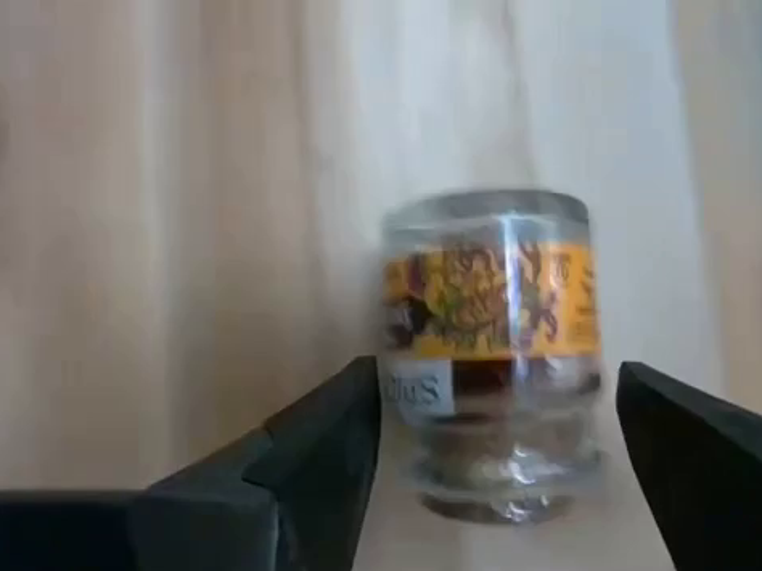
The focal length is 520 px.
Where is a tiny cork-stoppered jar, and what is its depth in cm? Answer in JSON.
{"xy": [491, 348], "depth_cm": 8.9}
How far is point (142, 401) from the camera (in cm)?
11.6
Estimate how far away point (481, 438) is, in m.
0.089
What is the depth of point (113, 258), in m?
0.119
